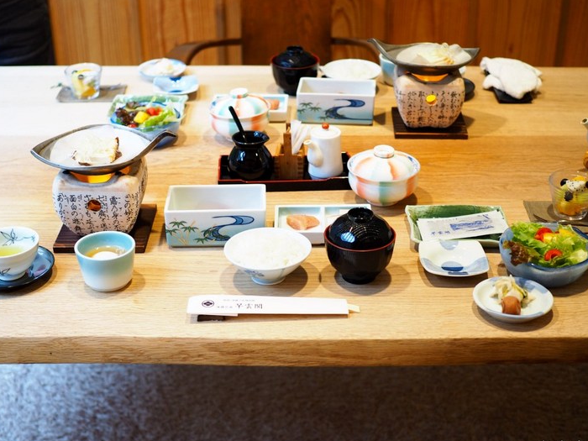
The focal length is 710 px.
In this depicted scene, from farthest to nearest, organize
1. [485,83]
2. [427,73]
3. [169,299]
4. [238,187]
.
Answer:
[485,83] → [427,73] → [238,187] → [169,299]

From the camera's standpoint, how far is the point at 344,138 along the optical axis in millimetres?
2041

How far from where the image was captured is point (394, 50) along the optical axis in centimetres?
206

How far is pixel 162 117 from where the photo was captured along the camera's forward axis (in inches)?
78.8

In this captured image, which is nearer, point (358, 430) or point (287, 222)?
point (287, 222)

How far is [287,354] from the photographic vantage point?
4.13 feet

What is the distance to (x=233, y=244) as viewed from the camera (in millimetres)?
1435

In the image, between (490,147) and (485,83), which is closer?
(490,147)

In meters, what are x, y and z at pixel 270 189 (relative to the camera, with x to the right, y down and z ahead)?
(-0.06, -0.08, 1.74)

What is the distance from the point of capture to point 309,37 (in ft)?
9.60

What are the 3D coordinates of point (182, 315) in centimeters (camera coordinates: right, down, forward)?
(-21, 18, 131)

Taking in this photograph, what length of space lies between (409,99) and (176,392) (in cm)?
115

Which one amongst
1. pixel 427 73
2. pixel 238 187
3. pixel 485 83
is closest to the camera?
pixel 238 187

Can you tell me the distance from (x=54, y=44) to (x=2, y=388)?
224cm

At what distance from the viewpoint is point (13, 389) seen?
2.25 m

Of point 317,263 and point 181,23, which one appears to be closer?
point 317,263

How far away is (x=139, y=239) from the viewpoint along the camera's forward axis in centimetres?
152

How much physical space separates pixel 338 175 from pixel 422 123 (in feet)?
1.32

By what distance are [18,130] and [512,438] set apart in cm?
169

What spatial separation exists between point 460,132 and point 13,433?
1.58 m

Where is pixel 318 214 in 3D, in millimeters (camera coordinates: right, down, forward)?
(56, -13, 1584)

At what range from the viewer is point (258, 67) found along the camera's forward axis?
8.49ft

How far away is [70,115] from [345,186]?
3.09 ft
